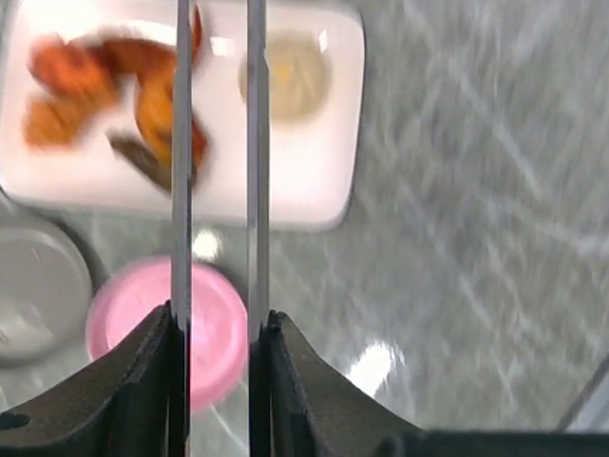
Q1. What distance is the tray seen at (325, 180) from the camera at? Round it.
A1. 16 in.

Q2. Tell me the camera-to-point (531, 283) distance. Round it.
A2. 16 in from the camera.

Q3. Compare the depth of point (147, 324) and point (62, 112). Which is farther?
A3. I think point (62, 112).

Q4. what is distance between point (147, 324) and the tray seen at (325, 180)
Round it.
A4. Estimated: 11 in.

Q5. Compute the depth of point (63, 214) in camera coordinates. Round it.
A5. I'd estimate 16 in.

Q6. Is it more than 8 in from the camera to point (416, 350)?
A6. Yes.

